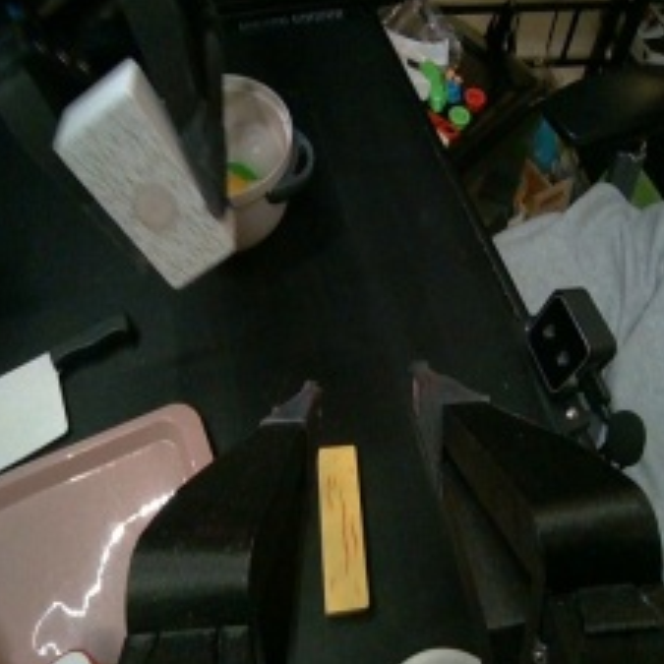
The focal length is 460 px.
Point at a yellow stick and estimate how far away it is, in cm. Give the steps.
Pixel: (340, 526)
Endpoints: (320, 531), (364, 529)
Span in the image = √((364 − 320)² + (531 − 529)²) = 44 px
Real span ≈ 2.7 cm
Depth = focal length × real span ÷ span in the image = 460 × 2.7 ÷ 44 = 28.2 cm
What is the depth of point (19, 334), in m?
0.347
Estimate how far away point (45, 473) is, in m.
0.296
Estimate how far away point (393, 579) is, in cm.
28.6
